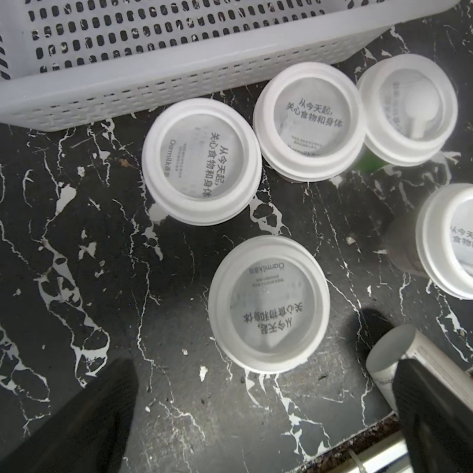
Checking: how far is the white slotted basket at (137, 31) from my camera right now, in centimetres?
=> Around 25.2 cm.
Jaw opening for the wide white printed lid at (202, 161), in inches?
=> That'd be about 2.6 in.
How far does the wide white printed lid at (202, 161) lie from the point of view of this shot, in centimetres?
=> About 17.8 cm from the camera.
